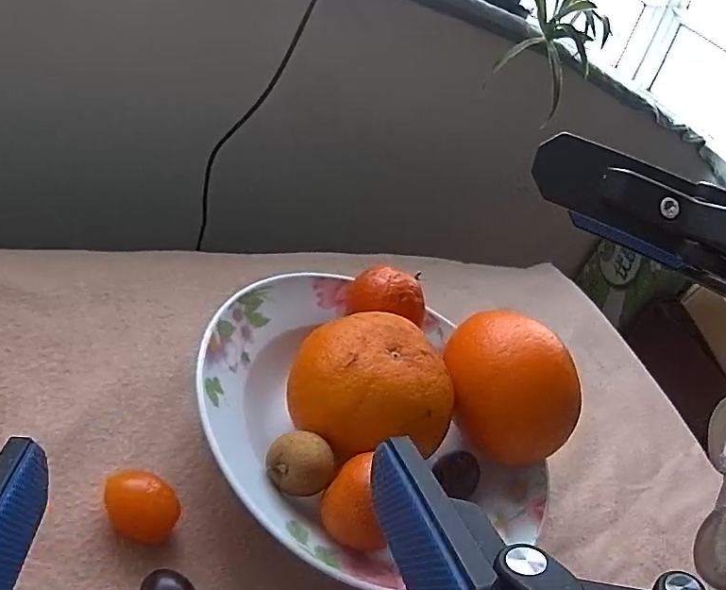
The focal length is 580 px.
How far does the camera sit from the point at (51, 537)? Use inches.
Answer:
Around 6.6 inches.
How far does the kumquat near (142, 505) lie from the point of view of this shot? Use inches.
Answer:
Maybe 7.0 inches.
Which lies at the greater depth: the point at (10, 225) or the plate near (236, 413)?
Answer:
The point at (10, 225) is deeper.
